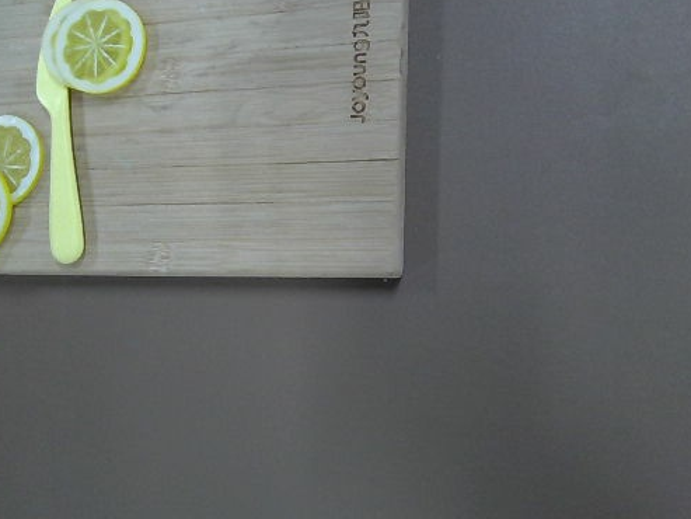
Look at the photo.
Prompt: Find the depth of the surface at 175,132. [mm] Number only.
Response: 392

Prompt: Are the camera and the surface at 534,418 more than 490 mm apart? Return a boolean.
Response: false

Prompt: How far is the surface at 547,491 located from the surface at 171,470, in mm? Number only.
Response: 218

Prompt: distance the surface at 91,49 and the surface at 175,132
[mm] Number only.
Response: 74

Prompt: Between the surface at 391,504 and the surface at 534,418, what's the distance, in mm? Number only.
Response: 91

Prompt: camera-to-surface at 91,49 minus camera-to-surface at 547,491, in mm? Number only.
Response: 68

